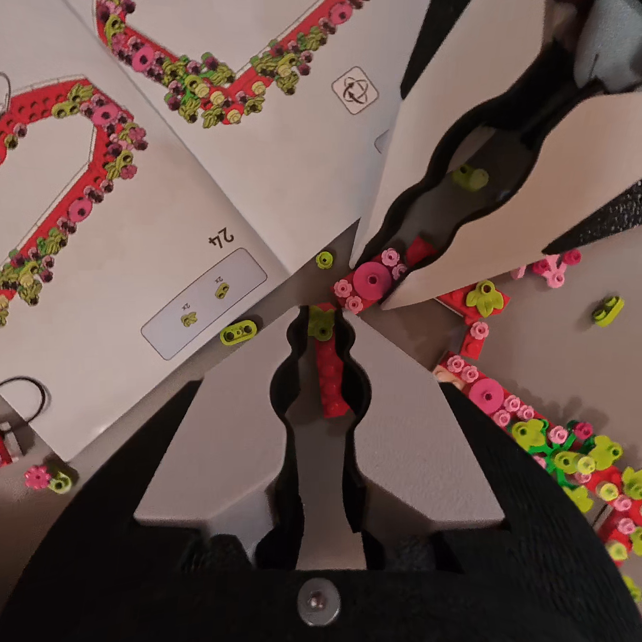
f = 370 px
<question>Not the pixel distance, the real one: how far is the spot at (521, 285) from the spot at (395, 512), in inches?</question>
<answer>Straight line: 5.8 inches.</answer>
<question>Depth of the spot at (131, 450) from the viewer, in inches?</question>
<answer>Looks like 3.0 inches.</answer>
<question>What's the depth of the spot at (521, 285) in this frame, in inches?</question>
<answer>Around 6.9 inches.</answer>
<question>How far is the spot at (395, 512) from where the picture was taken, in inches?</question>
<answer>The depth is 2.5 inches.</answer>
